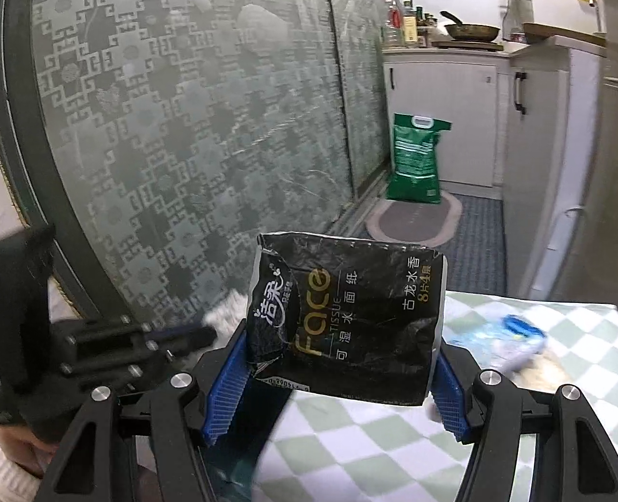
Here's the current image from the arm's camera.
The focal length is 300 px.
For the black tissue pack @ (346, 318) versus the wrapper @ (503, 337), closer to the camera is the black tissue pack.
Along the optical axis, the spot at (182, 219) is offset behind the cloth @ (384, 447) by 34.6 cm.
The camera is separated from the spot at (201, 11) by 39.7 cm.
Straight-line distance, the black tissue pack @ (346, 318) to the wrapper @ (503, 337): 17.3 cm.
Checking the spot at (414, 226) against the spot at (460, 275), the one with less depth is the spot at (460, 275).
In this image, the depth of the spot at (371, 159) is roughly 132.2 cm.
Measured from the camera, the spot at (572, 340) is 17.6 cm away.
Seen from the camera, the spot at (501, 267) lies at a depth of 87.0 cm.
